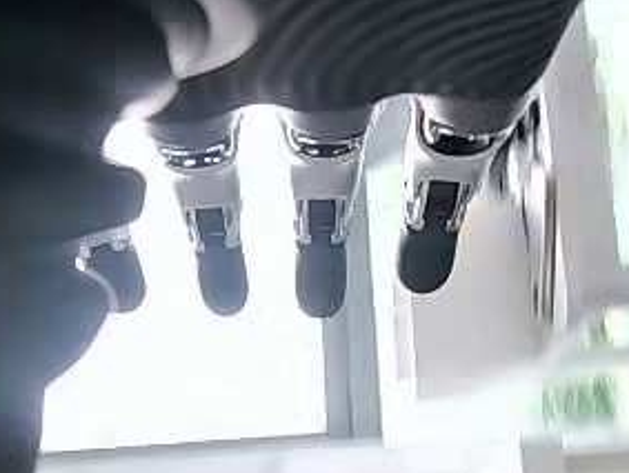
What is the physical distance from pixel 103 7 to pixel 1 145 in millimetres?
14

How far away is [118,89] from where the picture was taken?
0.06 m

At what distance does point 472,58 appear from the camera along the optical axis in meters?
0.10

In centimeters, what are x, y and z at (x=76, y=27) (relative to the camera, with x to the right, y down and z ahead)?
(-1.8, -1.6, 5.8)

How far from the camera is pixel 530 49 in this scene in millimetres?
102

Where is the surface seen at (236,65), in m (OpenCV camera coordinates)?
(-0.009, -0.019, 0.085)

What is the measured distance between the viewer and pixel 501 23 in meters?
0.10

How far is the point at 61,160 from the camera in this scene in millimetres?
62

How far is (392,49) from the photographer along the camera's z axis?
9.7cm

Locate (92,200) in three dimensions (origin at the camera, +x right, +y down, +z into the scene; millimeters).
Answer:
(-21, -3, 67)

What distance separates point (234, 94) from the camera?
9.2 cm

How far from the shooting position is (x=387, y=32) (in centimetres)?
9.4

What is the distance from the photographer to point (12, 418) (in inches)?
2.39
